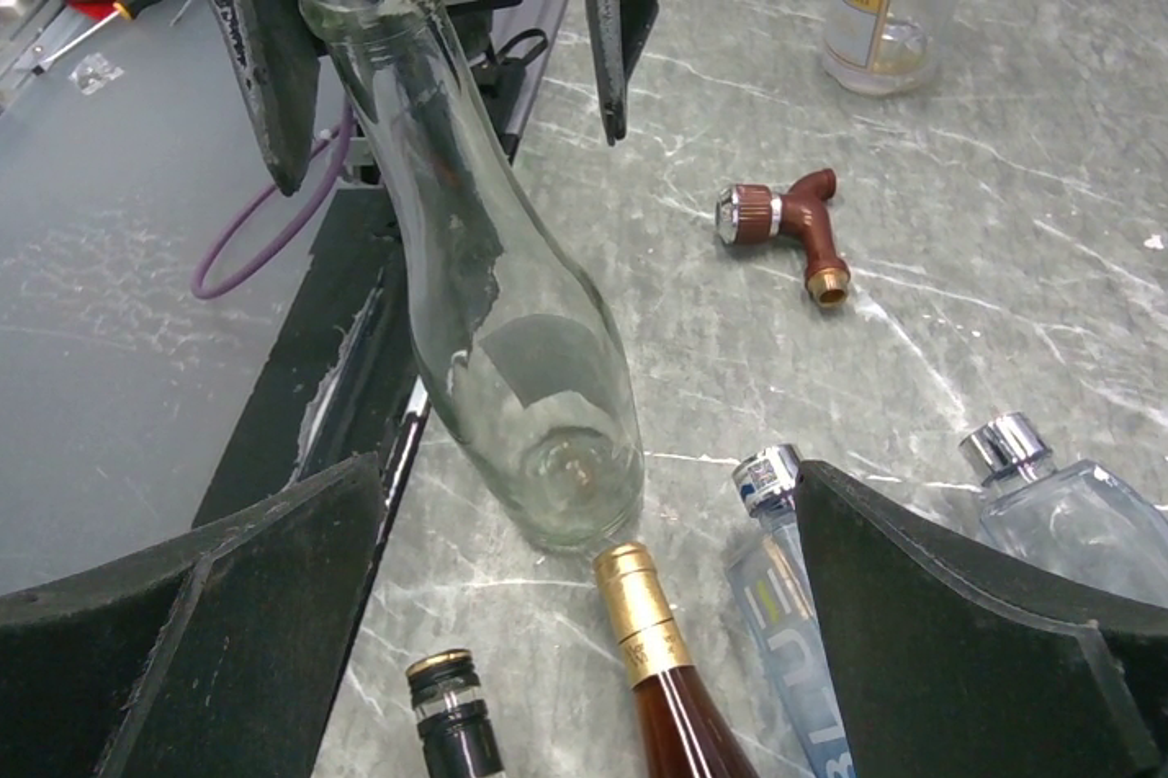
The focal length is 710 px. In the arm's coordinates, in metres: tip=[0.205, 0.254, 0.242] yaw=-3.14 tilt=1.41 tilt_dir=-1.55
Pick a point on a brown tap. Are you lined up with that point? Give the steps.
Brown tap: at (754, 213)
Where the gripper would land if it went straight down: (643, 650)
Offset right in the picture ≈ 0.075 m
Offset up in the picture ≈ 0.266 m
Picture right, in the arm's axes = (cos(yaw), sin(yaw)) = (cos(-3.14), sin(-3.14)) = (-1.000, -0.002)
Picture up, in the arm's axes = (-sin(yaw), cos(yaw)) = (0.002, -1.000)
Move = offset right · picture right + offset up · picture up = 0.075 · (-1.000, -0.002) + 0.266 · (0.002, -1.000) = (-0.074, -0.266) m
Target = tip + move = (0.205, 0.254) + (-0.074, -0.266) = (0.131, -0.012) m
Distance to move = √((-0.074)² + (-0.266)²) = 0.276 m
Lined up (within 0.02 m)? 0.276 ≥ 0.02, so no
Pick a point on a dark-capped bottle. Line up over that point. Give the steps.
Dark-capped bottle: at (452, 723)
Where the gripper would land if it went straight down: (643, 650)
Offset right in the picture ≈ -0.076 m
Offset up in the picture ≈ -0.031 m
Picture right, in the arm's axes = (cos(yaw), sin(yaw)) = (cos(-3.14), sin(-3.14)) = (-1.000, -0.002)
Picture up, in the arm's axes = (-sin(yaw), cos(yaw)) = (0.002, -1.000)
Move = offset right · picture right + offset up · picture up = -0.076 · (-1.000, -0.002) + (-0.031) · (0.002, -1.000) = (0.076, 0.031) m
Target = tip + move = (0.205, 0.254) + (0.076, 0.031) = (0.281, 0.285) m
Distance to move = √(0.076² + 0.031²) = 0.082 m
Already lined up (within 0.02 m)? 0.082 ≥ 0.02, so no
